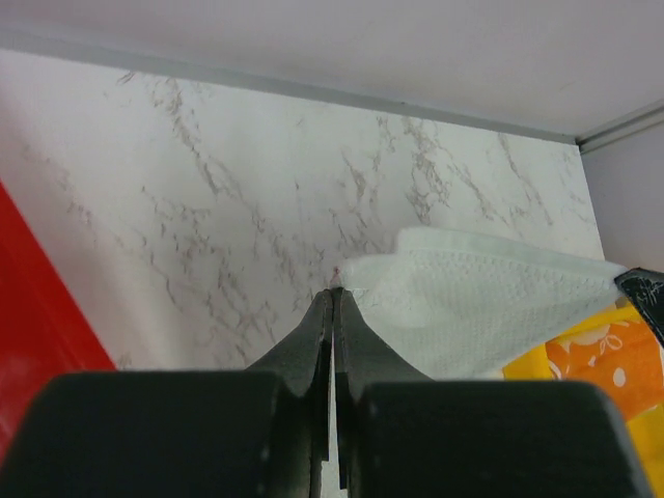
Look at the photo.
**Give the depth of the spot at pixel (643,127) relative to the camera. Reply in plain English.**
From where the picture was taken, the spot at pixel (643,127) is about 61.9cm away.

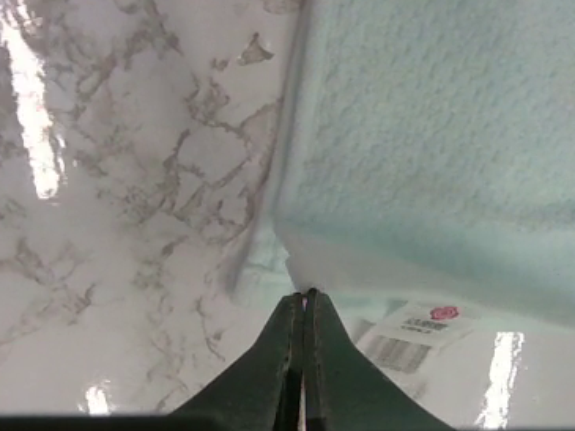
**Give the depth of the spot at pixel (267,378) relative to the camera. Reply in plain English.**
From where the picture was taken, the spot at pixel (267,378) is about 9.2cm away.

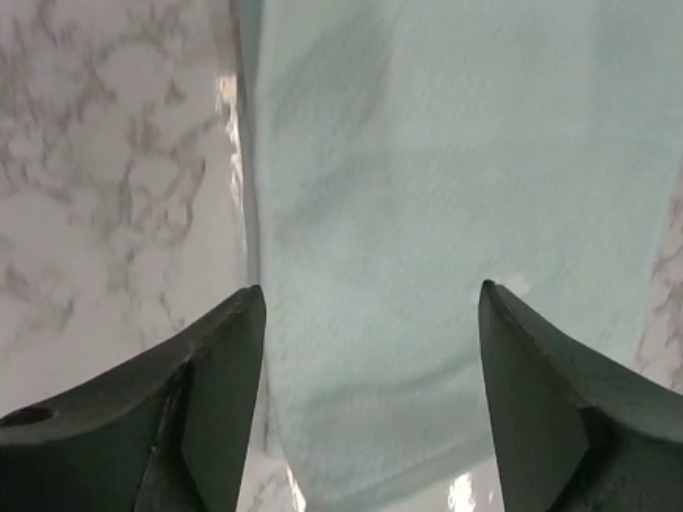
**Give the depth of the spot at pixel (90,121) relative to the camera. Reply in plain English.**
From where the picture was taken, the spot at pixel (90,121) is about 20.1cm away.

